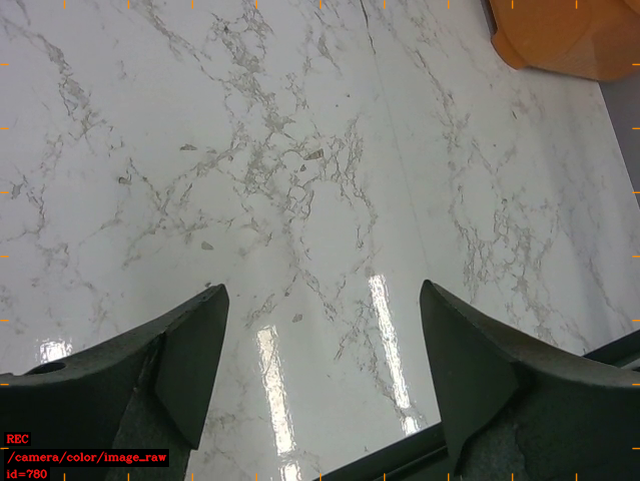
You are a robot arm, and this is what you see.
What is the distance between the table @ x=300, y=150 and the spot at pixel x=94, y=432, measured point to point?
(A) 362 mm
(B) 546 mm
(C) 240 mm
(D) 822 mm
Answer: (A)
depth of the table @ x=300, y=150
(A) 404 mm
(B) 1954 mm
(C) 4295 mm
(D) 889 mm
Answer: (A)
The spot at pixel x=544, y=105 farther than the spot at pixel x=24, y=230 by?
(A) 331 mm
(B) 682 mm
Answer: (A)
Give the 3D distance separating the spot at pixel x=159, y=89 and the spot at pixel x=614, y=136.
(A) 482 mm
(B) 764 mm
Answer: (B)
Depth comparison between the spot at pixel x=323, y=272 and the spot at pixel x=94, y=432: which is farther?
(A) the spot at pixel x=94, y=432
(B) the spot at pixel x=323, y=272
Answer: (B)
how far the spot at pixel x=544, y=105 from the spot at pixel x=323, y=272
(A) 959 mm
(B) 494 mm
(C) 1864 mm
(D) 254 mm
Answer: (B)
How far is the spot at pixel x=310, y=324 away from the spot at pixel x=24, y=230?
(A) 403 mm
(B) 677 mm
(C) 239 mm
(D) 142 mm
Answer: (C)
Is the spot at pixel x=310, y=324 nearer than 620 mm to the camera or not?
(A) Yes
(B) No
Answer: (A)
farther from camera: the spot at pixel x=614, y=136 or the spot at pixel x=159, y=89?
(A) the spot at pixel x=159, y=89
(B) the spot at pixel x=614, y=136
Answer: (B)
